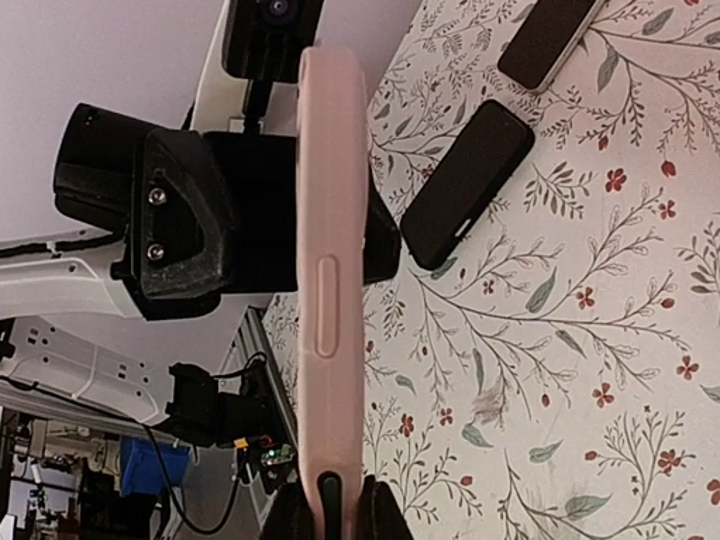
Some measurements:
* **greater camera distance (the spot at pixel (340, 230), the spot at pixel (658, 68)):** the spot at pixel (658, 68)
* **the spot at pixel (381, 525) camera distance:** 2.9 inches
* **camera range to the spot at pixel (202, 257):** 5.5 inches
* **the spot at pixel (533, 422) range from camera:** 11.3 inches
* **larger camera distance the spot at pixel (243, 75) or the spot at pixel (441, 410):** the spot at pixel (441, 410)
* **the spot at pixel (658, 68) ↔ the spot at pixel (202, 257) distance:** 12.1 inches
